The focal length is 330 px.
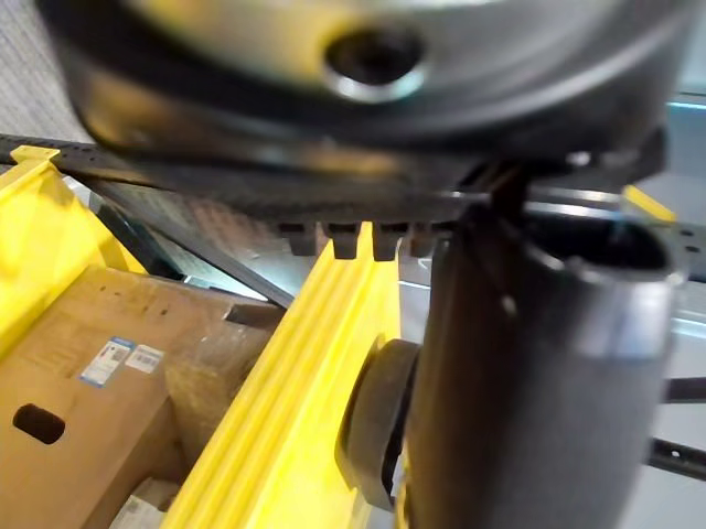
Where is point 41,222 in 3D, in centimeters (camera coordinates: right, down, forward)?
(-48.2, -9.5, 48.4)

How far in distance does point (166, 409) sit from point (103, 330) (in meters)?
0.17

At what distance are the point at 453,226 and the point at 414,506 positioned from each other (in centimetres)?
6.4

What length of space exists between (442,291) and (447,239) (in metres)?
0.02

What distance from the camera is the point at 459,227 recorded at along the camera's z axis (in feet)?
0.20

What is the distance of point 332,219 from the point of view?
0.08 metres

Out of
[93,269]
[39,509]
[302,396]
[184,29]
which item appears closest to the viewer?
[184,29]

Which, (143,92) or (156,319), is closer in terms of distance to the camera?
(143,92)

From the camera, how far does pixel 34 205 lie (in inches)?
18.54

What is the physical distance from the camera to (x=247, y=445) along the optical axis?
185 millimetres

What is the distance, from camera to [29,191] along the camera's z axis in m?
0.46

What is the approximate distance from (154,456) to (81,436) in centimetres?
8.5

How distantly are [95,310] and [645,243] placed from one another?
2.046ft

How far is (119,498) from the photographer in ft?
1.12

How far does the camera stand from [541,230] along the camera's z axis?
0.05m

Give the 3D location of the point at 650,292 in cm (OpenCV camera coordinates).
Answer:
(3.3, 0.1, 3.8)

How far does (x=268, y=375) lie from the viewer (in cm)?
21.0

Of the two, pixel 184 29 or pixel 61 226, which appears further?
pixel 61 226

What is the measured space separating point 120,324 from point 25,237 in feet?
0.63

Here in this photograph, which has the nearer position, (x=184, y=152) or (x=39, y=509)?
(x=184, y=152)

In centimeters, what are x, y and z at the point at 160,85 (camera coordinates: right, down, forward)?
(-2.6, -2.5, 4.2)

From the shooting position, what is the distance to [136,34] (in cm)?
3.8

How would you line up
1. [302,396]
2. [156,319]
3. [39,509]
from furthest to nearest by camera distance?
1. [156,319]
2. [39,509]
3. [302,396]
